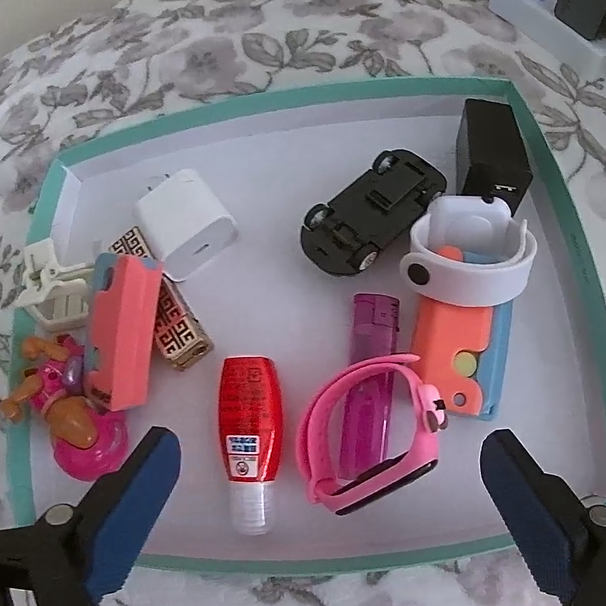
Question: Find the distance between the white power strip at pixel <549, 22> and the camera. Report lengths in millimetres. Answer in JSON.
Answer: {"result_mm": 218}

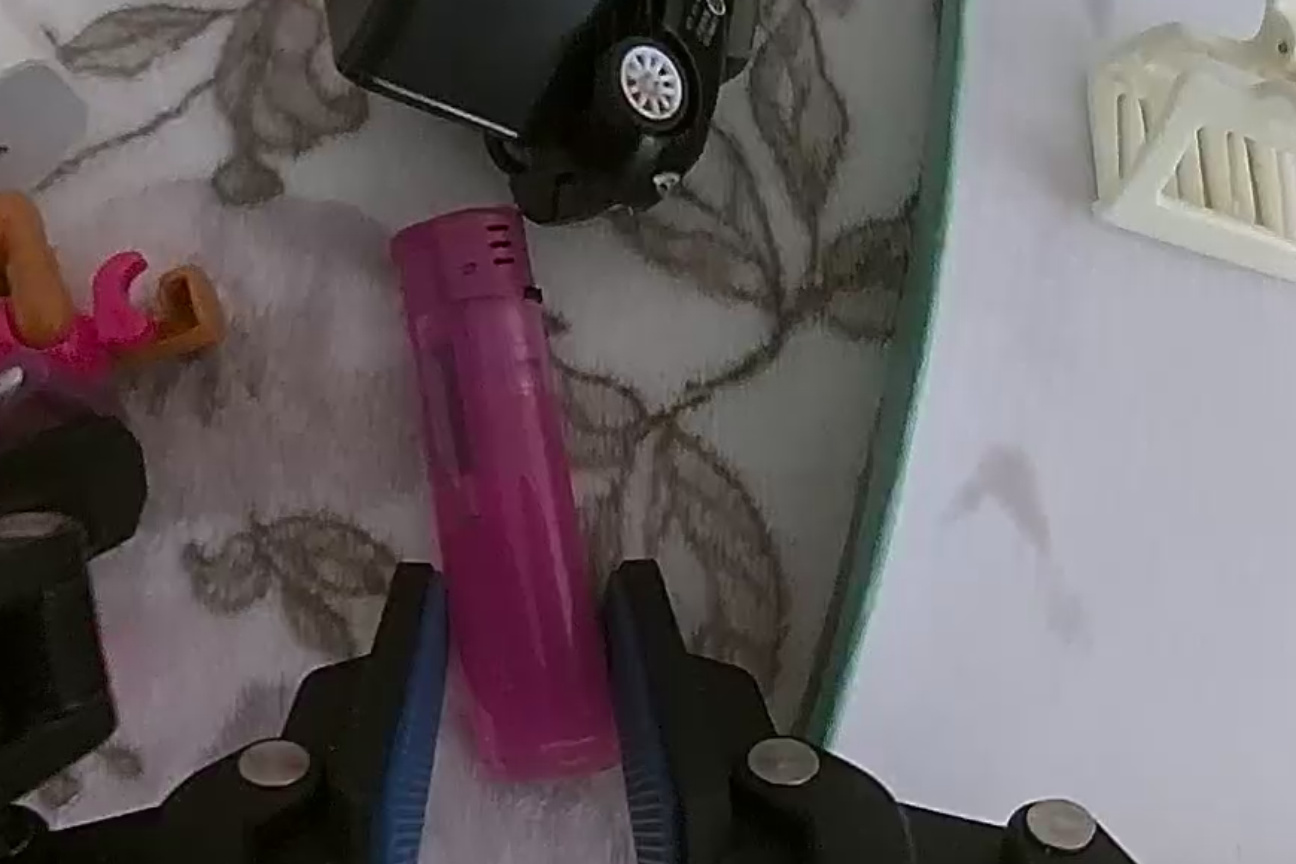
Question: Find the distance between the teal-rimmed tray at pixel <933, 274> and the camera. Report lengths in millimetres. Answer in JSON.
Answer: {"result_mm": 103}

